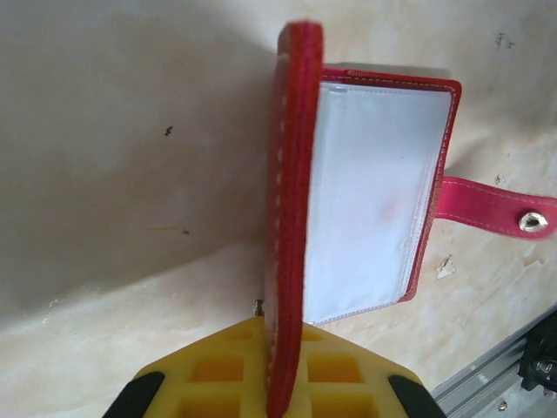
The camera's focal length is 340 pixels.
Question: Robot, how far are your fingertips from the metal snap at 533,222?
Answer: 127 mm.

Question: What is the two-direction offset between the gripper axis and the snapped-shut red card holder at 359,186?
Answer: Right 31 mm; up 24 mm.

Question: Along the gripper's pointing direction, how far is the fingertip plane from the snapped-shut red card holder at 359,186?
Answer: 51 mm.

